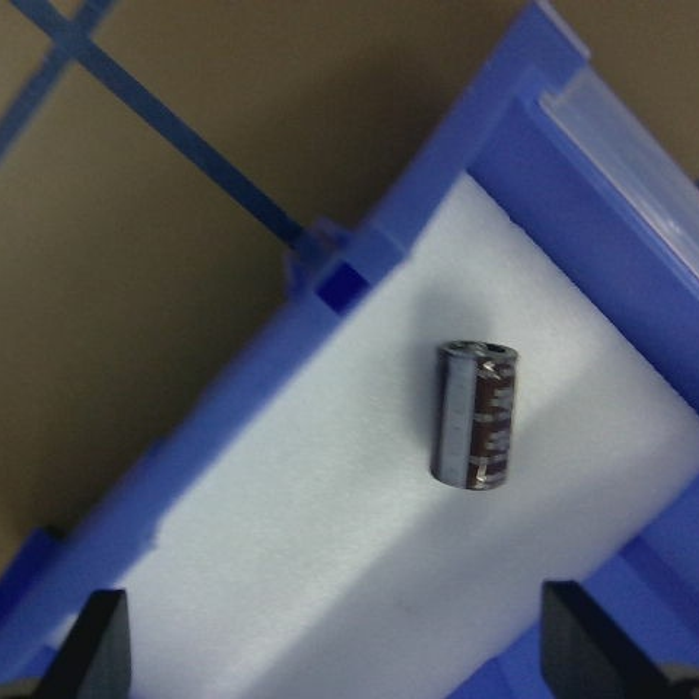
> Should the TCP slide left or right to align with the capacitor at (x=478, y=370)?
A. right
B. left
A
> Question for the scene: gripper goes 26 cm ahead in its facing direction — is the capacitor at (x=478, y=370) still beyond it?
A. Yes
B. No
B
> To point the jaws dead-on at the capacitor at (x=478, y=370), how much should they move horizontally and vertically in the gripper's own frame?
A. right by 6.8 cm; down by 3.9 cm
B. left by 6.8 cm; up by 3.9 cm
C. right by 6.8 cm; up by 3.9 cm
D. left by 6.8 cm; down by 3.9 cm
C
